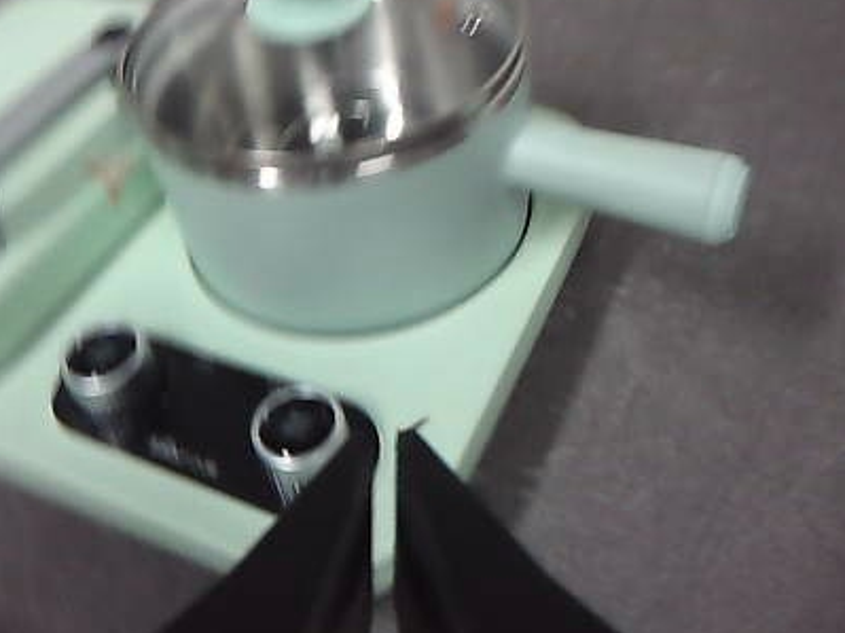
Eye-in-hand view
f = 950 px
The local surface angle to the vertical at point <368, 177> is 5°.
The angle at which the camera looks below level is 49°.
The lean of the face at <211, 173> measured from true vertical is 7°.
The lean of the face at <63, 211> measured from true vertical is 43°.
